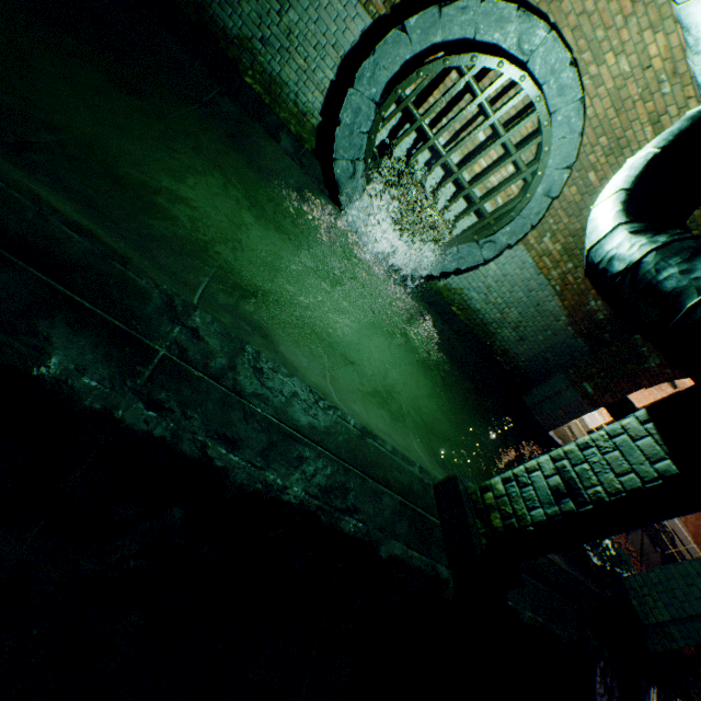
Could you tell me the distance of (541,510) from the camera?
223cm

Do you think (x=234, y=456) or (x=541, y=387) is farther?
(x=541, y=387)

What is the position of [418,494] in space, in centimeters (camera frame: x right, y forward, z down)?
(50, 257, 106)

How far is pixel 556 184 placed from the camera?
524cm

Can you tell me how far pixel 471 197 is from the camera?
17.7 ft

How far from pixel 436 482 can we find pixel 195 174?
3.91 m

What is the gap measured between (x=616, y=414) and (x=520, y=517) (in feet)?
31.5

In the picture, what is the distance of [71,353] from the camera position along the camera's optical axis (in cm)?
130

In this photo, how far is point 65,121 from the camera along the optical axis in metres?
2.72

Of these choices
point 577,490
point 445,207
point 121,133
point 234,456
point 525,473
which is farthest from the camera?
point 445,207

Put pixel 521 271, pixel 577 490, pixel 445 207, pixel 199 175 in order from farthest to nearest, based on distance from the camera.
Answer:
pixel 521 271 → pixel 445 207 → pixel 199 175 → pixel 577 490

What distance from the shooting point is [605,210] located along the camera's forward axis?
105 inches

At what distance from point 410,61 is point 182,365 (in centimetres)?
491

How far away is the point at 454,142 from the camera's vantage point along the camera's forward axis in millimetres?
5230

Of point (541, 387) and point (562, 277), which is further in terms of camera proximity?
point (541, 387)

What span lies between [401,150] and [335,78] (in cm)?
130

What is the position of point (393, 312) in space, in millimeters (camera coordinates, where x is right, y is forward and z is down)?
(725, 5871, -633)

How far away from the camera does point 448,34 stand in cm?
425

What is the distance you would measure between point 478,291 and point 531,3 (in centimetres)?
398

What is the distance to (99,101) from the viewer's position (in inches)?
126

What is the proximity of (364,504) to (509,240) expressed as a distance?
5.35 m

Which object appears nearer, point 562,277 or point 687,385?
point 562,277

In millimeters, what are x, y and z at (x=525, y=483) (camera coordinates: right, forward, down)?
(1198, 2404, 913)
